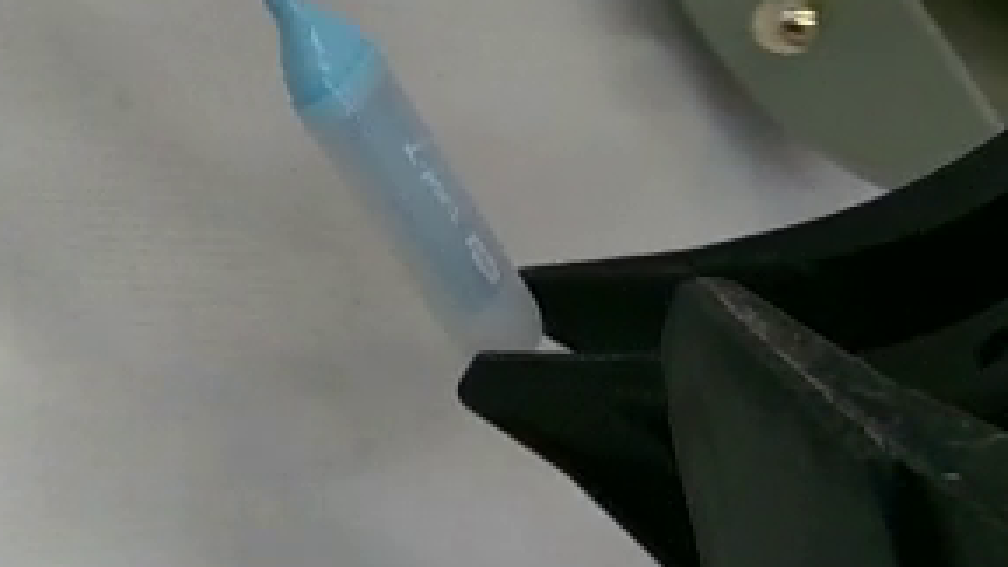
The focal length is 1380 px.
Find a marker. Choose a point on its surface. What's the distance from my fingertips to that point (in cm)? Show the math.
Where the fingertips would meet: pixel (284, 304), depth ≈ 14.9 cm
Marker: pixel (348, 99), depth ≈ 27.2 cm
Forward = object depth - fingertip depth = 27.2 - 14.9 = 12.3 cm
Right of the fingertips ≈ 0.8 cm
Down from the fingertips ≈ -2.7 cm
Distance = √(forward² + right² + down²) = √(12.3² + 0.8² + (-2.7)²) = 12.6 cm
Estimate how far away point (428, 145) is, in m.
0.29
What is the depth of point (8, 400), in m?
0.33
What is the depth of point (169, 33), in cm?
38.0
